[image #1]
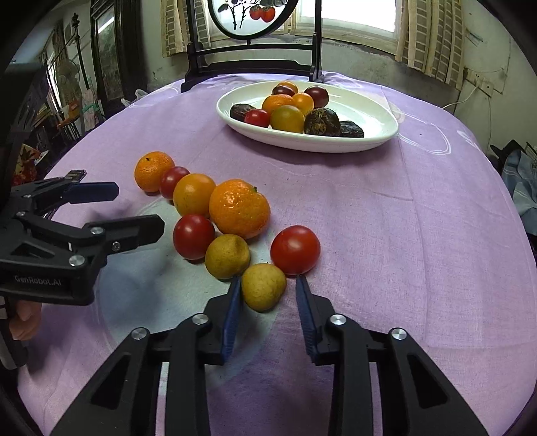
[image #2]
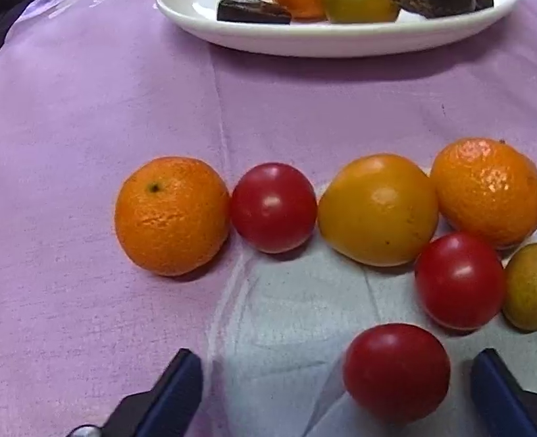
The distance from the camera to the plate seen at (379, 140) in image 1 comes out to 176 mm.
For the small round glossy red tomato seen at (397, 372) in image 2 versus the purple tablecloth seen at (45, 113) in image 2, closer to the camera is the small round glossy red tomato.
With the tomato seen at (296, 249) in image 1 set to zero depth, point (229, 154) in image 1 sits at 96 mm.
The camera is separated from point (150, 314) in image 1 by 112 mm.
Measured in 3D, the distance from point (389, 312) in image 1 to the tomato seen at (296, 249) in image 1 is 76 mm.
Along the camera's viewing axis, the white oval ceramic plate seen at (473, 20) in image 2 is 164 mm out.
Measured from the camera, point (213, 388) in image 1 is 87 mm away.
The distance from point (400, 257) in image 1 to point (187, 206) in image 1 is 161 mm.
